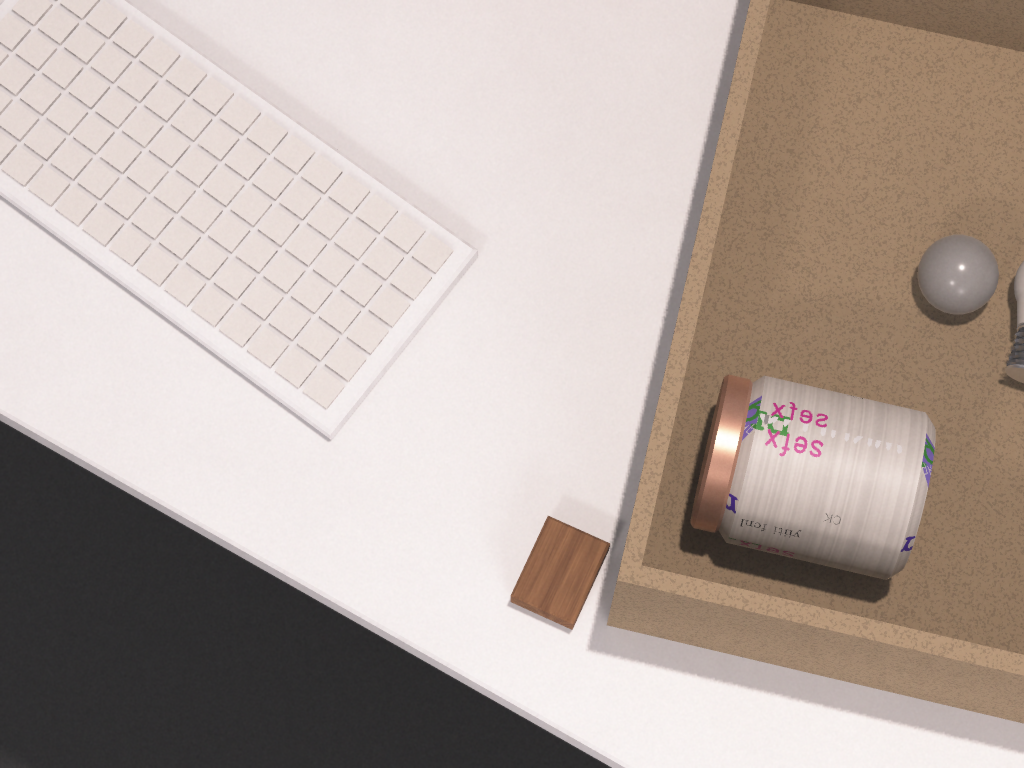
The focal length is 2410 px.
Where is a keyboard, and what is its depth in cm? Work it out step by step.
Pixel: (215, 204)
Edges: (124, 285), (263, 97)
Size in pixels = sqrt((263 - 124)**2 + (285 - 97)**2) = 234 px
Physical size ~ 13.0 cm
Distance from the camera = focal length * physical size / size in pixels = 2410 * 13.0 / 234 = 133.9 cm
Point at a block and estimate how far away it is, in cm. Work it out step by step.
Pixel: (560, 572)
Edges: (540, 615), (579, 530)
Size in pixels = sqrt((579 - 540)**2 + (615 - 530)**2) = 94 px
Physical size ~ 4.9 cm
Distance from the camera = focal length * physical size / size in pixels = 2410 * 4.9 / 94 = 125.6 cm
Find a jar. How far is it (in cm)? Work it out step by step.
Pixel: (815, 475)
Edges: (705, 449), (924, 500)
Size in pixels = sqrt((924 - 705)**2 + (500 - 449)**2) = 225 px
Physical size ~ 11.1 cm
Distance from the camera = focal length * physical size / size in pixels = 2410 * 11.1 / 225 = 118.9 cm
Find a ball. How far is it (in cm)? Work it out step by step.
Pixel: (958, 274)
Edges: (918, 274), (998, 274)
Size in pixels = 998 - 918 = 80 px
Physical size ~ 4.2 cm
Distance from the camera = focal length * physical size / size in pixels = 2410 * 4.2 / 80 = 126.5 cm
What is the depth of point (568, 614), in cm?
124.5
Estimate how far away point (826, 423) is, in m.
1.203
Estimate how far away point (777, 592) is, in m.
1.266
